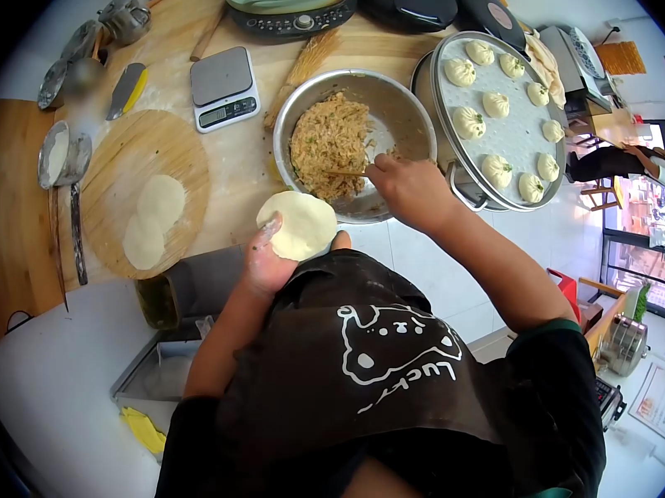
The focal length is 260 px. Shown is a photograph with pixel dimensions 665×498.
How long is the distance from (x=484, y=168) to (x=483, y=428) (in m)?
0.442

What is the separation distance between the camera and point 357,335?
23.7 cm

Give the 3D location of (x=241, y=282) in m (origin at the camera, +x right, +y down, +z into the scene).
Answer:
(-0.140, 0.049, 0.371)

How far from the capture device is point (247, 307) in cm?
35.5

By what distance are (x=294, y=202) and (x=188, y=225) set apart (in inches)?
9.45

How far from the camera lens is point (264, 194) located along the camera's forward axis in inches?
18.23

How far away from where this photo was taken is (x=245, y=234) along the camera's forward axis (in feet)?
1.532

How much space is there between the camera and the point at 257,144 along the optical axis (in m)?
0.453

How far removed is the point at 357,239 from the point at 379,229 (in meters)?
0.136

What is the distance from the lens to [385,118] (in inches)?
17.63

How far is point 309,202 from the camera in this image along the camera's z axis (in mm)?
362

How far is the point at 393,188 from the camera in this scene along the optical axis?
302 mm

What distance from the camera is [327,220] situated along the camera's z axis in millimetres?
387

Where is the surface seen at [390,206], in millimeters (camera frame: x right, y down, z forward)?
(74, -55, 319)

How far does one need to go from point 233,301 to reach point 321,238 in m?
0.168

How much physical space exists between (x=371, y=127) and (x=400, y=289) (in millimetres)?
317

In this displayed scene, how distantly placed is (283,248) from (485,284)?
298mm

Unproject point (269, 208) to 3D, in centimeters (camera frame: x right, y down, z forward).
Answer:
(-9.3, -6.1, 36.9)
